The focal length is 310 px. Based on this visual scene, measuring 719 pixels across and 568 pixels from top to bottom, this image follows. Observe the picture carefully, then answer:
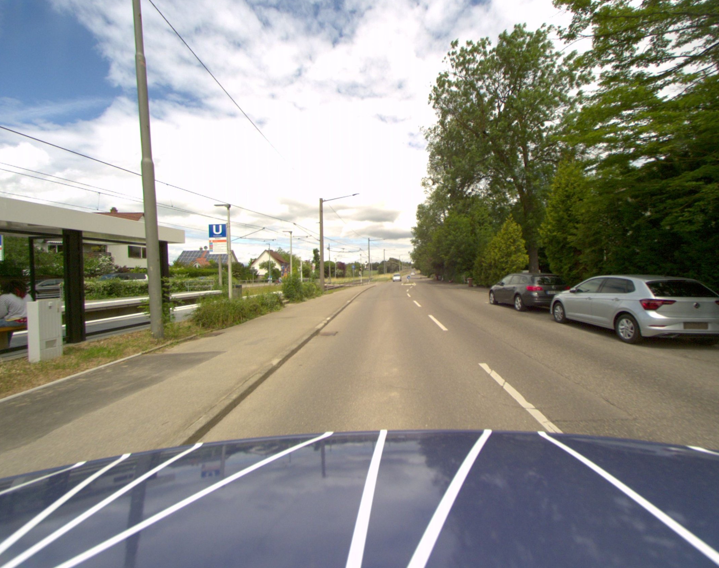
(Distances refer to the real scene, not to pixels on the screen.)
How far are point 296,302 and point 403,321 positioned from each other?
9226 millimetres

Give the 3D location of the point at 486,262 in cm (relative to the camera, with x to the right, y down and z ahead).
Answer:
(1172, -198, 2733)

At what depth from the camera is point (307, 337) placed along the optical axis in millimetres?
8173

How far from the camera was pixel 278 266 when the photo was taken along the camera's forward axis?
80778 mm

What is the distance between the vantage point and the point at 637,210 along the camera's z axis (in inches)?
396

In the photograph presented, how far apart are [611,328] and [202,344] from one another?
31.8 feet

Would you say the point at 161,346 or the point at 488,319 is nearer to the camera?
the point at 161,346

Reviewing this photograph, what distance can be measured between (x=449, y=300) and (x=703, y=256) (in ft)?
35.2

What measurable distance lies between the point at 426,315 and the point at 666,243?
7757mm

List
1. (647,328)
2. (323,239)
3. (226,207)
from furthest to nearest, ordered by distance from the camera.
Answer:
(323,239)
(226,207)
(647,328)

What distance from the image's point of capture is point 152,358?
6.83 m

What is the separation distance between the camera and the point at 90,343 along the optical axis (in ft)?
25.0

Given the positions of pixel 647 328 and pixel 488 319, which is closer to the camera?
pixel 647 328

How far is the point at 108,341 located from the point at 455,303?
13.1m

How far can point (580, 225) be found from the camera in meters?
12.2

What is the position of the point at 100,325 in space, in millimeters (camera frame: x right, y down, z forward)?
(-7644, 1236, 9917)

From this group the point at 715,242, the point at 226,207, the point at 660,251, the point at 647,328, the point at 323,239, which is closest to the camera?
the point at 647,328

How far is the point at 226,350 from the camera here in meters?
7.26

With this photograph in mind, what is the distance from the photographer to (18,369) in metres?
5.78

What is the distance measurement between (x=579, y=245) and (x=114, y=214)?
51.3 metres

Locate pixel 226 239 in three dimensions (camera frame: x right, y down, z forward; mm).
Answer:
(-5180, -1784, 12573)

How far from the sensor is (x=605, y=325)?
656cm

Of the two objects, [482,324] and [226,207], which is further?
[226,207]
